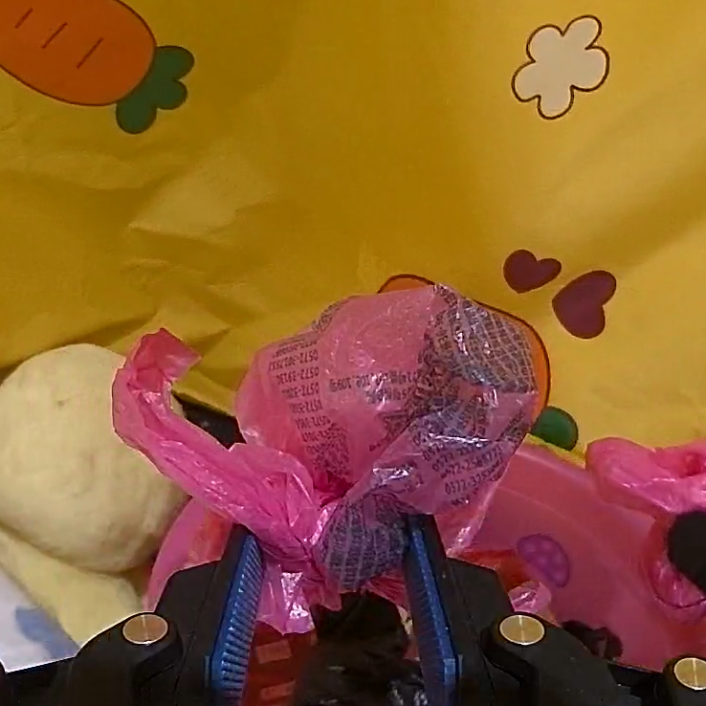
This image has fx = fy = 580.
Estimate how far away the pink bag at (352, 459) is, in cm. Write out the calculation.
Real size ≈ 6.7 cm
Opposite edges: (185, 489), (528, 429)
Size in pixels = √((528 − 185)² + (489 − 429)²) = 348 px
Depth = focal length × real size / size in pixels = 580 × 6.7 / 348 = 11.2 cm
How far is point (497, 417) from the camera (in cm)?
10.7
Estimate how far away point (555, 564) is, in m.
0.295
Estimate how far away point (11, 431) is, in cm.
28.9
